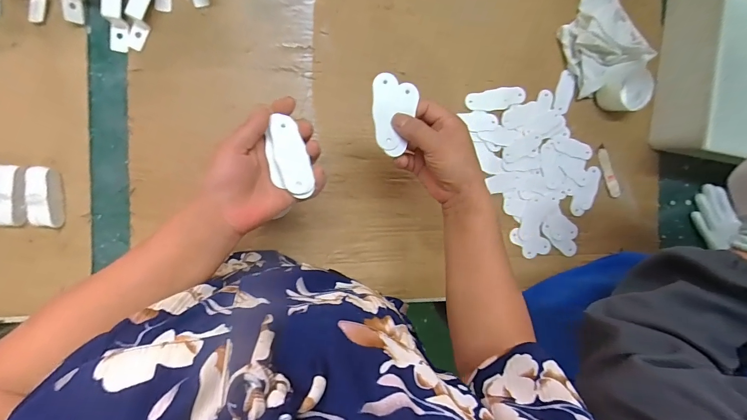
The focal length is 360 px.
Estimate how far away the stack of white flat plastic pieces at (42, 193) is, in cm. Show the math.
Opposite edges: (43, 166), (45, 227)
True size ≈ 7.9 cm
Size in the image = √((45 - 43)² + (227 - 166)²) = 61 px
Depth = focal length × true size / size in the image = 360 × 7.9 / 61 = 46.6 cm
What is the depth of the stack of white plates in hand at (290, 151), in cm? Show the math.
Opposite edges: (278, 113), (296, 198)
True size ≈ 8.6 cm
Size in the image = √((296 - 278)² + (198 - 113)²) = 87 px
Depth = focal length × true size / size in the image = 360 × 8.6 / 87 = 35.6 cm
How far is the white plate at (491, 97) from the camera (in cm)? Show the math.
Opposite edges: (465, 106), (526, 94)
True size ≈ 9.9 cm
Size in the image = √((526 - 465)² + (106 - 94)²) = 62 px
Depth = focal length × true size / size in the image = 360 × 9.9 / 62 = 57.5 cm
